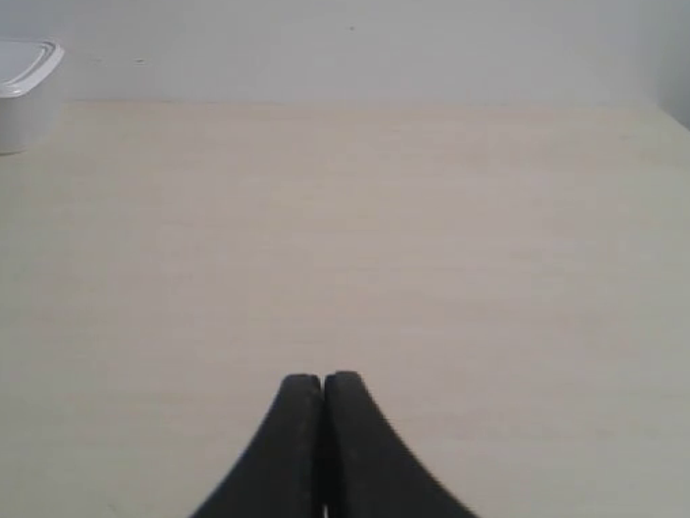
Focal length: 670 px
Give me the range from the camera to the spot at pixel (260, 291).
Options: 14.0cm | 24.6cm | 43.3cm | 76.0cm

43.3cm

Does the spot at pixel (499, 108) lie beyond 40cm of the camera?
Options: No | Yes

Yes

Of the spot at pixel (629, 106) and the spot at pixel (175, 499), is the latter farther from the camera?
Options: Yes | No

No

